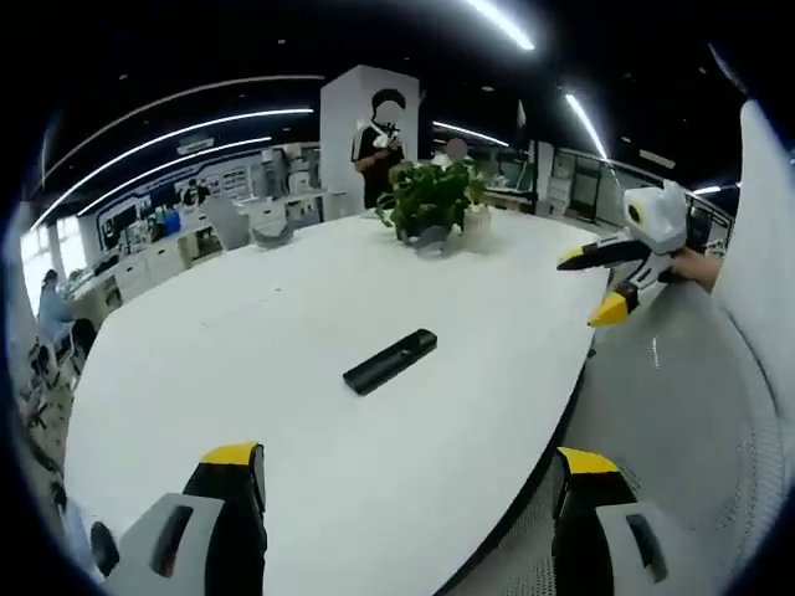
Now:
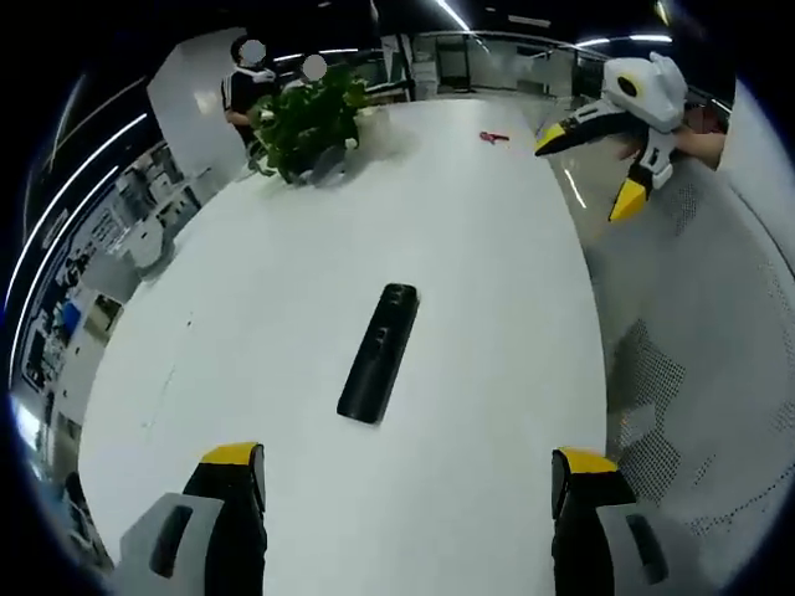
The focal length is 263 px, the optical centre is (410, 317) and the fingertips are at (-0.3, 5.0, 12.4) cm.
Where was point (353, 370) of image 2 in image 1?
[367, 361]
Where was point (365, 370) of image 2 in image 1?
[374, 365]
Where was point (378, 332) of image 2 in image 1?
[400, 351]
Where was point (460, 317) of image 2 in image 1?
[457, 367]
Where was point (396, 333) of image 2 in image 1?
[409, 356]
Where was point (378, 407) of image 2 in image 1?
[368, 388]
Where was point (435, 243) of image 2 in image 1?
[471, 320]
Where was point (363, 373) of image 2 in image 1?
[372, 366]
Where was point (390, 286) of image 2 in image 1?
[422, 330]
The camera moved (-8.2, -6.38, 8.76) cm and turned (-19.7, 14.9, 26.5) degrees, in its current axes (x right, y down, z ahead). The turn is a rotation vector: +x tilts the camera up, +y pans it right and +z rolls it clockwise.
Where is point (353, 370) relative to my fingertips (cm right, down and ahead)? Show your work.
In image 1: (367, 361)
Lens distortion: small
Without the rotation = (367, 361) rotated by (19.7, -14.9, -26.5) degrees = (300, 304)
Shift in y = 304 - 370 = -66 px
Pixels from centre = 304 - 317 = -13 px
Depth = (focal length * move down - pixels from centre * move ahead) / shift = (263 * (-6.38) - (-13) * 8.76) / (-66) = (-1677.94 - (-113.88)) / (-66) = -1564.06 / (-66) = 23.7 cm
Right of the camera ~ -5.3 cm
Down from the camera ~ 4.9 cm
Offset = (right, down, depth) - fingertips = (-5.3, 4.9, 23.7) - (-0.3, 5.0, 12.4) = (-5.0, -0.1, 11.3) cm
Would the fingertips close on that exact spot? no
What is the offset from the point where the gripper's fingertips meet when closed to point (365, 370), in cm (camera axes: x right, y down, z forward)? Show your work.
In image 1: (374, 365)
Lens distortion: small
Without the rotation = (374, 365) rotated by (19.7, -14.9, -26.5) degrees = (309, 305)
Shift in y = 305 - 370 = -65 px
Pixels from centre = 305 - 317 = -12 px
Depth = (focal length * move down - pixels from centre * move ahead) / shift = (263 * (-6.38) - (-12) * 8.76) / (-65) = (-1677.94 - (-105.12)) / (-65) = -1572.82 / (-65) = 24.2 cm
Right of the camera = (x - centre x) * depth / focal length = (365 - 410) * 24.2 / 263 = -4.1 cm
Down from the camera = (y - centre y) * depth / focal length = (370 - 317) * 24.2 / 263 = 4.9 cm
Offset = (right, down, depth) - fingertips = (-4.1, 4.9, 24.2) - (-0.3, 5.0, 12.4) = (-3.8, -0.1, 11.8) cm
Would the fingertips close on that exact spot? no
